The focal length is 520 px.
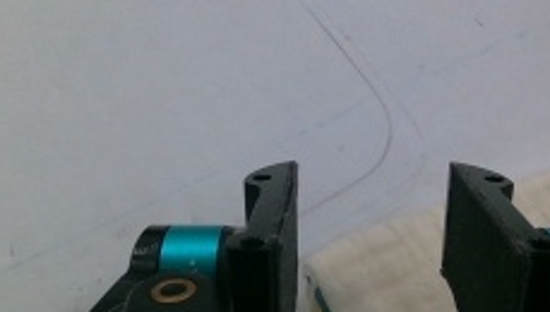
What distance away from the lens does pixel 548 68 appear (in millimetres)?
195

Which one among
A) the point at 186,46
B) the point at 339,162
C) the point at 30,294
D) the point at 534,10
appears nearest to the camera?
the point at 30,294

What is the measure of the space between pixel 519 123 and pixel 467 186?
102 millimetres

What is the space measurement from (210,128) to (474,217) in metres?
0.10

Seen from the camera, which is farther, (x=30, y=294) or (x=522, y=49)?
(x=522, y=49)

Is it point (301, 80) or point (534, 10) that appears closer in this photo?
point (301, 80)

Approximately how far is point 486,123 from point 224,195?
0.309ft

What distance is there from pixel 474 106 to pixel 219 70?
9.0 centimetres

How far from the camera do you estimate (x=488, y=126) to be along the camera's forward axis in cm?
17.7

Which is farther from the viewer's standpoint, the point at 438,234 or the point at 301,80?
the point at 301,80

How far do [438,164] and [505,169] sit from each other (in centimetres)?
2.3

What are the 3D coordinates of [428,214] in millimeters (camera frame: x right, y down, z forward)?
(47, 18, 156)

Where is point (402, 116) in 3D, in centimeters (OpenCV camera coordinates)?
(4.4, -1.3, 17.7)

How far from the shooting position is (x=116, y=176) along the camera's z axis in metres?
0.16

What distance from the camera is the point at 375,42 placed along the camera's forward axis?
19.6 centimetres

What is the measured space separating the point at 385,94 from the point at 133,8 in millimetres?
96

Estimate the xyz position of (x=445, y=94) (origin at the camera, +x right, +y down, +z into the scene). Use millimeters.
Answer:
(61, -22, 183)

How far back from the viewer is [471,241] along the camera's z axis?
8.9 cm

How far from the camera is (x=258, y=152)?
0.542 feet

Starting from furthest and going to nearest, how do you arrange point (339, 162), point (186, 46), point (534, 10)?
point (534, 10)
point (186, 46)
point (339, 162)

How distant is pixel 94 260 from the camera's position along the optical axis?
143 mm

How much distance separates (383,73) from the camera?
7.37 inches

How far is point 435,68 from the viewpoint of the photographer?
0.625 feet
